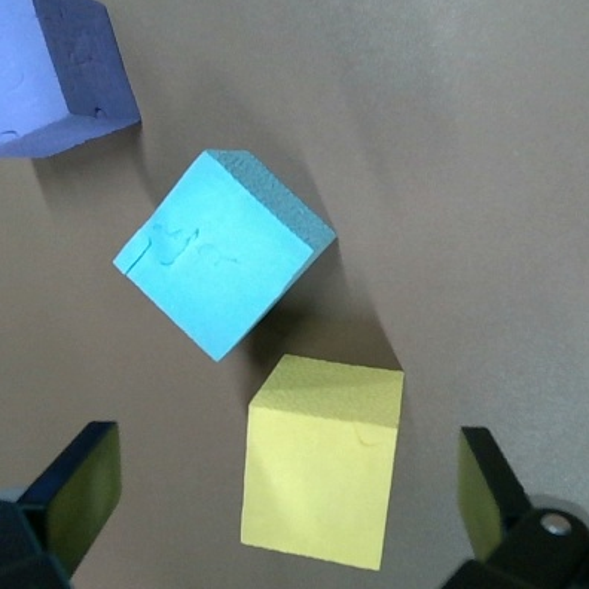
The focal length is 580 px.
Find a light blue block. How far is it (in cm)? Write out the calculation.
Pixel: (223, 250)
Edge pixels: (168, 197), (278, 299)
Apparent size = √((278 − 168)² + (299 − 197)²) = 150 px
Physical size ≈ 5.9 cm
Depth = focal length × physical size ÷ apparent size = 580 × 5.9 ÷ 150 = 22.8 cm
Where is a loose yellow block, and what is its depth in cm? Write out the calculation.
Pixel: (326, 479)
Edge pixels: (305, 556), (331, 362)
Apparent size = √((331 − 305)² + (556 − 362)²) = 196 px
Physical size ≈ 8.3 cm
Depth = focal length × physical size ÷ apparent size = 580 × 8.3 ÷ 196 = 24.6 cm
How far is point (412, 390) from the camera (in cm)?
28.1
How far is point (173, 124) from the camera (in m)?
0.281
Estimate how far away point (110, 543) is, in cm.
32.5
